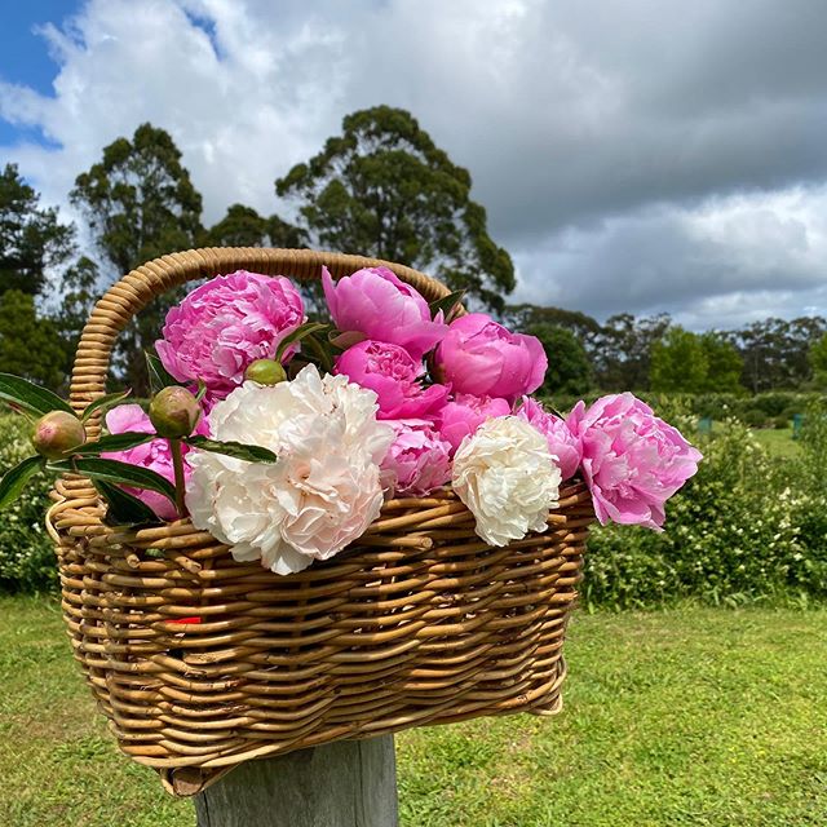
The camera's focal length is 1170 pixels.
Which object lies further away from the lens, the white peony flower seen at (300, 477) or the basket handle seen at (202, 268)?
basket handle
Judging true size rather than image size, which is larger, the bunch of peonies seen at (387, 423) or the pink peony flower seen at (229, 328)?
bunch of peonies
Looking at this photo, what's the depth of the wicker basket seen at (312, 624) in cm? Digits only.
79.4
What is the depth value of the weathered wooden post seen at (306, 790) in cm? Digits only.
94.4
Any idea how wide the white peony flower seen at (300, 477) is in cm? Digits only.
13.7
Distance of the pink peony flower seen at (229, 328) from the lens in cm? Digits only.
85.9
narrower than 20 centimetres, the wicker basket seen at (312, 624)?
No
